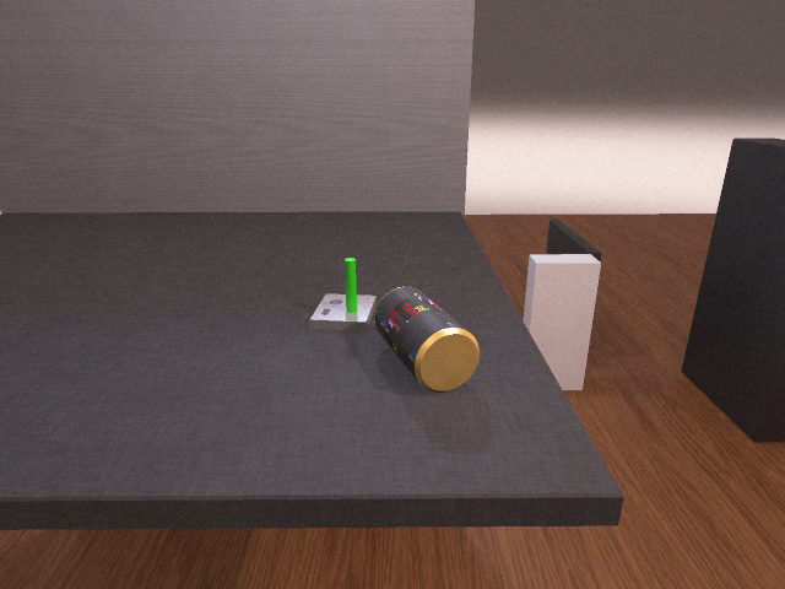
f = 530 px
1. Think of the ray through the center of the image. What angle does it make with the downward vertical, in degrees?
69
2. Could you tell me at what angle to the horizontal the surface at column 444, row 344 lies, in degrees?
89
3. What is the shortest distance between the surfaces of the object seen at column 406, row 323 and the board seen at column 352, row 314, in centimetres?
3.7
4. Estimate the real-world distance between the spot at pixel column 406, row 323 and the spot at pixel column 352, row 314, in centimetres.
14.4
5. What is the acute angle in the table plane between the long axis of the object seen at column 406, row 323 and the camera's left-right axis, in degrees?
70
